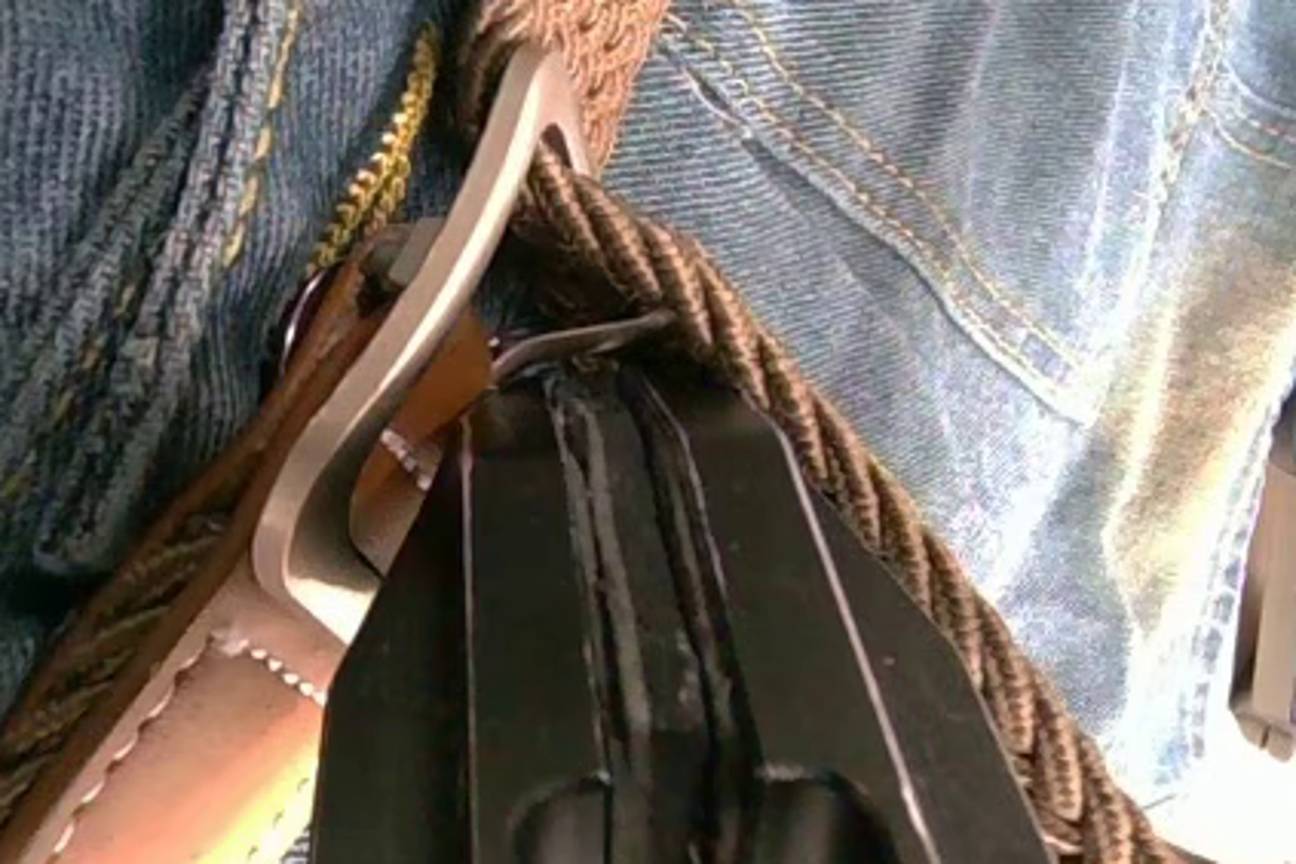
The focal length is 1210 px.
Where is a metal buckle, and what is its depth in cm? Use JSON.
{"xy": [310, 565], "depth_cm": 8.3}
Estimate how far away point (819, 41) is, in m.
0.14
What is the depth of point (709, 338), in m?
0.09
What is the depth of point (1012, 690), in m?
0.08
